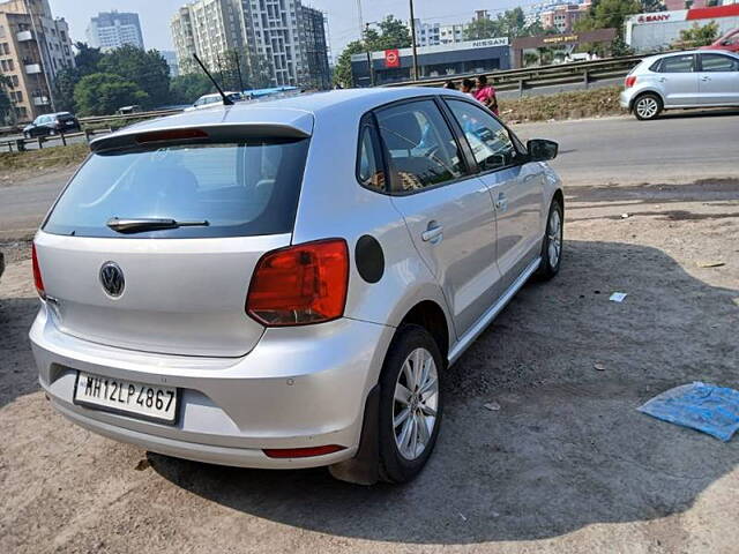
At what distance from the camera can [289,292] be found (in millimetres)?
2332

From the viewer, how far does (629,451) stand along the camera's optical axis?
9.82 feet

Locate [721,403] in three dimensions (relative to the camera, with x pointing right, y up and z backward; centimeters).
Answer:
(182, -66, -327)

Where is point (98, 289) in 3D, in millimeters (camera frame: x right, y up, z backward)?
(-1125, -50, -2623)

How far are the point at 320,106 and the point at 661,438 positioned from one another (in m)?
2.27

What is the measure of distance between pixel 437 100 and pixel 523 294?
2.13m

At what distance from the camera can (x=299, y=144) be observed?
2574 millimetres

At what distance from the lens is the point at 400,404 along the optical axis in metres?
2.82

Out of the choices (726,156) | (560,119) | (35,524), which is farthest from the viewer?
(560,119)

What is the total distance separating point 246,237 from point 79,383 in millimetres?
1082

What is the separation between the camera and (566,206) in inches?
337

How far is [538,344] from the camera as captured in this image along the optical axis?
4270 mm

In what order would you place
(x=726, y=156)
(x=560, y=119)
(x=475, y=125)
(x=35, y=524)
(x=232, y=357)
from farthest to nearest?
(x=560, y=119)
(x=726, y=156)
(x=475, y=125)
(x=35, y=524)
(x=232, y=357)

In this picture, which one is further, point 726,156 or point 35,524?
point 726,156

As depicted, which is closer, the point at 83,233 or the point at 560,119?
the point at 83,233

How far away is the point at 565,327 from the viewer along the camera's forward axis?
14.8 feet

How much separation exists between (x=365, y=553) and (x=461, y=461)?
742mm

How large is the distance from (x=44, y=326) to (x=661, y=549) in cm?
282

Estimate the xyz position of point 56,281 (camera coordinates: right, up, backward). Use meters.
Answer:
(-1.40, -0.02, -2.82)

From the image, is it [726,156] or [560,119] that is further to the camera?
[560,119]

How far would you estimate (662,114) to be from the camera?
17266 mm

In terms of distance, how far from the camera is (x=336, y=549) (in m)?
2.54

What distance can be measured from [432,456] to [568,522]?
0.74 meters
